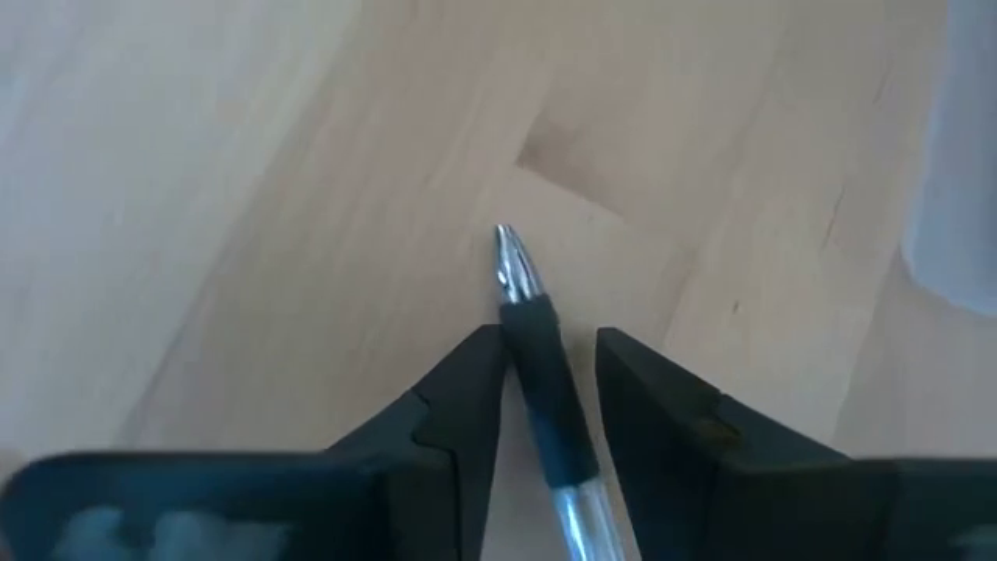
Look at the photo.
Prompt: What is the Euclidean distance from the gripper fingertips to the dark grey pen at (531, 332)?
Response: 0.014 m

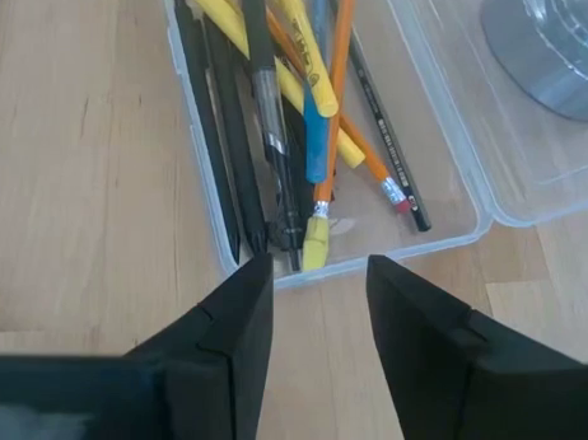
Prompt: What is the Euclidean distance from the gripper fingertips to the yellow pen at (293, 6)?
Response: 0.140 m

